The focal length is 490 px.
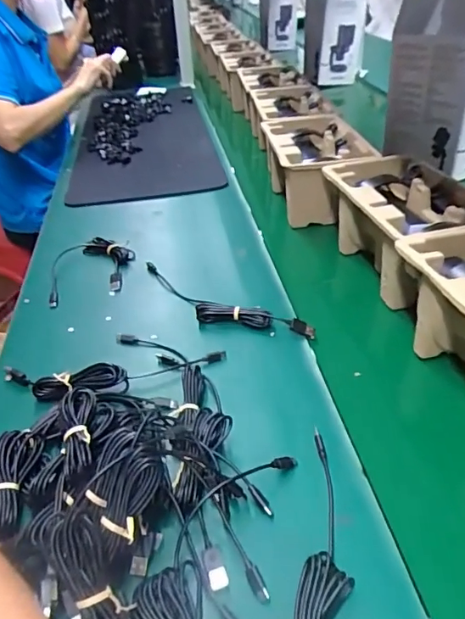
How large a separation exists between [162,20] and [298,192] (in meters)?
1.14

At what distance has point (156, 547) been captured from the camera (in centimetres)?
37.2

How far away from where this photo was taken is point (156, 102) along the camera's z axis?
1344 millimetres

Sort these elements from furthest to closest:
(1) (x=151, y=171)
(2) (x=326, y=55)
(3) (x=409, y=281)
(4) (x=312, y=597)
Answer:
(2) (x=326, y=55) > (1) (x=151, y=171) > (3) (x=409, y=281) > (4) (x=312, y=597)

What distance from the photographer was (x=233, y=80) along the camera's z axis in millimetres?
1289

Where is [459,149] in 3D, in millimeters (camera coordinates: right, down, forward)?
(387, -273, 841)

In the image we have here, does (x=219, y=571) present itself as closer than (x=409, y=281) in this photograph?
Yes

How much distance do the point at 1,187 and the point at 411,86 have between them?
0.94 meters

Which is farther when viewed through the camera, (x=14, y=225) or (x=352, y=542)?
(x=14, y=225)

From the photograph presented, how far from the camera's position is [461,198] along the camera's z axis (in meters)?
0.61

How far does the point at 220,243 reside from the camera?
747 millimetres

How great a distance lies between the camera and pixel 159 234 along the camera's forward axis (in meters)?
0.80

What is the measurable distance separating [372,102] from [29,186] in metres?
1.01

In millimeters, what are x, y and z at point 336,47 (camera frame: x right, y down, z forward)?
(299, -755, 1419)

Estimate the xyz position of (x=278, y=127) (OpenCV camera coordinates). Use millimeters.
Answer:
(80, -316, 856)

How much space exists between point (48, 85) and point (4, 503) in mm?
1041

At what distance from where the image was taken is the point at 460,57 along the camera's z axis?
2.579 ft

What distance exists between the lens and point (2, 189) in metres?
1.20

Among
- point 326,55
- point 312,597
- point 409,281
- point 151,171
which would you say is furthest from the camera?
point 326,55

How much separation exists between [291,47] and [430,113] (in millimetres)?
1385

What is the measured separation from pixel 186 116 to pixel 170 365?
2.950 ft

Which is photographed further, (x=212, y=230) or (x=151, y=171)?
(x=151, y=171)

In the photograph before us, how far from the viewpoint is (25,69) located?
107.7 centimetres
